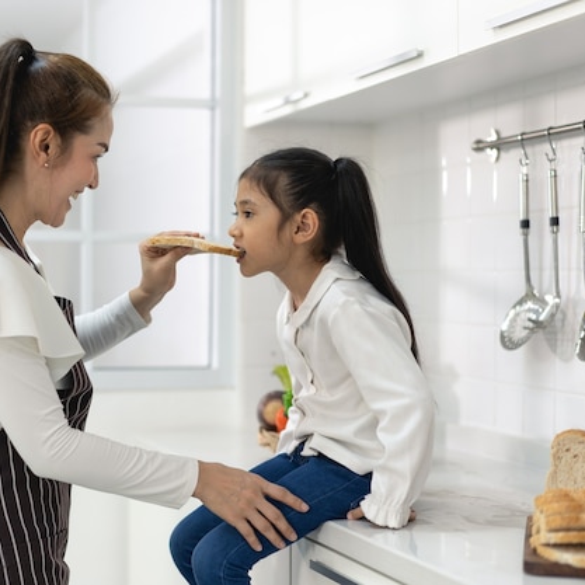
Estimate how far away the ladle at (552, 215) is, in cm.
213.9
